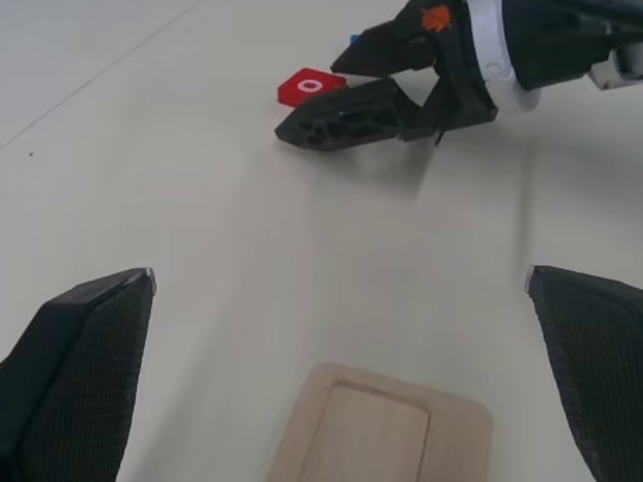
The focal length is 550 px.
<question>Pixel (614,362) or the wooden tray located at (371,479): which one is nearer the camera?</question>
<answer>pixel (614,362)</answer>
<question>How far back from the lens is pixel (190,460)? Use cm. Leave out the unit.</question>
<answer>18.6</answer>
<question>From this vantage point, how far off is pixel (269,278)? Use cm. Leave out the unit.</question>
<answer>25.1</answer>
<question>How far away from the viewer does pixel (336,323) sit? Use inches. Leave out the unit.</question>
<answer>9.2</answer>
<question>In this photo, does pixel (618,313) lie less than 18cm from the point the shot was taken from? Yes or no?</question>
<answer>yes</answer>
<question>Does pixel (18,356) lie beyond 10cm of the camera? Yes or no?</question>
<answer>no</answer>
